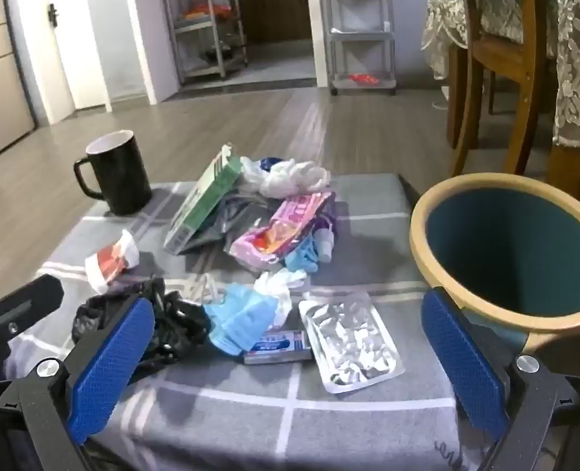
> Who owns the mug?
Can't tell from the photo.
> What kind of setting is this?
It looks like a room inside a home, with a wooden chair and shelving racks in view.
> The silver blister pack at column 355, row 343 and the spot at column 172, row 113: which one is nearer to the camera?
The silver blister pack at column 355, row 343, by the look of it.
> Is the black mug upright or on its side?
The black mug is standing upright.
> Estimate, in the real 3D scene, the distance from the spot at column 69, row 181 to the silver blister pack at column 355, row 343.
They're about 144 centimeters apart.
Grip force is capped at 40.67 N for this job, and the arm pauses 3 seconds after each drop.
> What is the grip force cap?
The grip force cap is 40.67 N.
